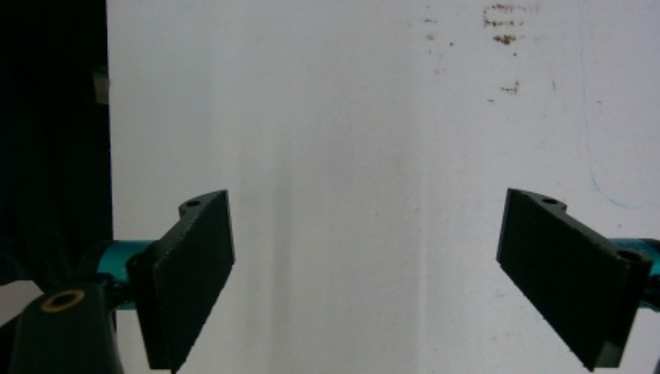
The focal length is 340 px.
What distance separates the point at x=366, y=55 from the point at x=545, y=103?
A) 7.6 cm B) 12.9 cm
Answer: B
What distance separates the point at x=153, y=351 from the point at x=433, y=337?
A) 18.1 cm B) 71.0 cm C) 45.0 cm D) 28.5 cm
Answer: A
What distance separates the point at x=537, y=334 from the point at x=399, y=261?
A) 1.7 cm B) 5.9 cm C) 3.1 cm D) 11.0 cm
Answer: D
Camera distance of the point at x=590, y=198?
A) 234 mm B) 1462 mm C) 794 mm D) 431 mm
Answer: A
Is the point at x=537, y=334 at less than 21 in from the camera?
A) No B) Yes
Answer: B
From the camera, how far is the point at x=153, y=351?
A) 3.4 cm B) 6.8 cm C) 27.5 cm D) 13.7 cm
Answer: B
